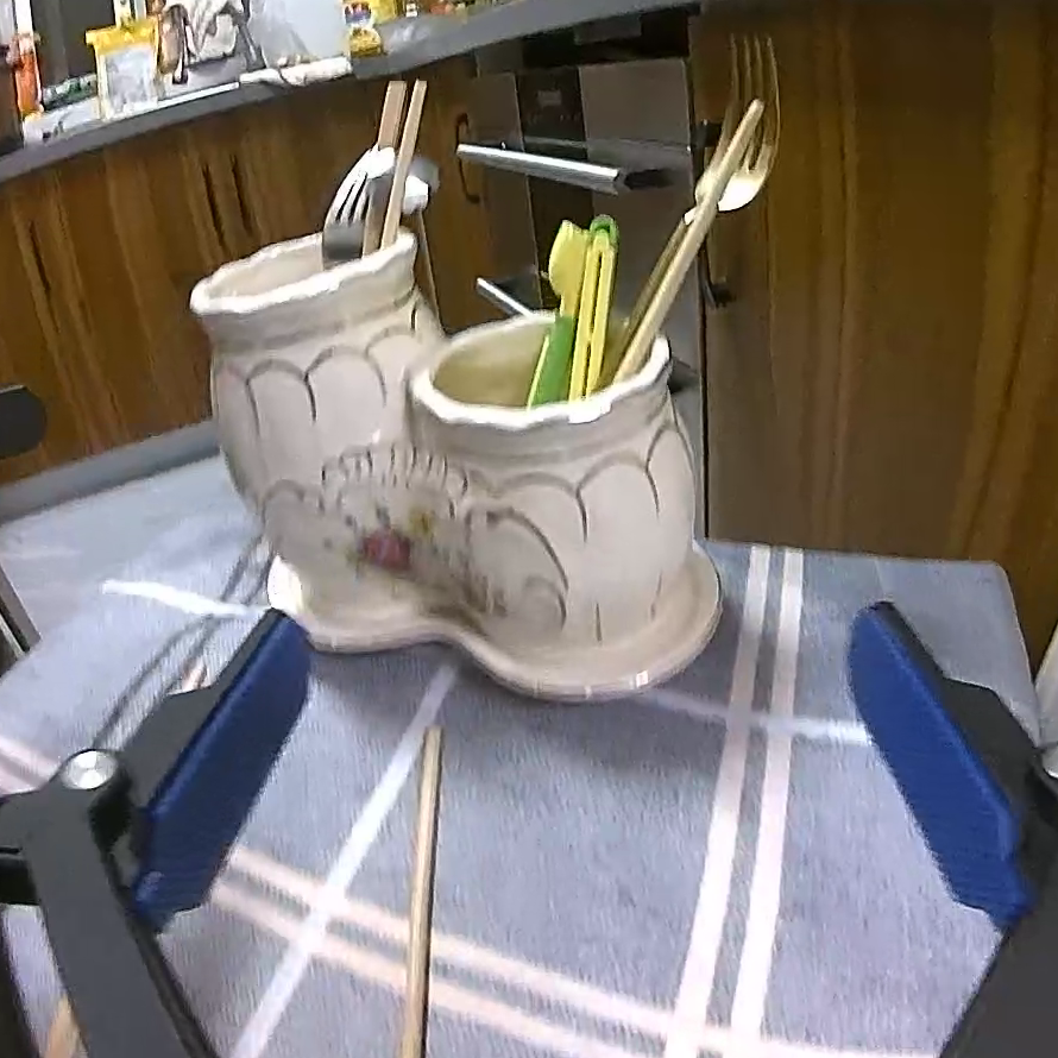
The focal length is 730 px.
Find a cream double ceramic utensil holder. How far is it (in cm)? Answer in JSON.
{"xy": [426, 509], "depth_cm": 22.1}
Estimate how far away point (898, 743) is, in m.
0.09
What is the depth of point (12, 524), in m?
1.36
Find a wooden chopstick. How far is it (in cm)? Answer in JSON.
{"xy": [413, 1025], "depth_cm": 14.3}
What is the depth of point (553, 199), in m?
0.87
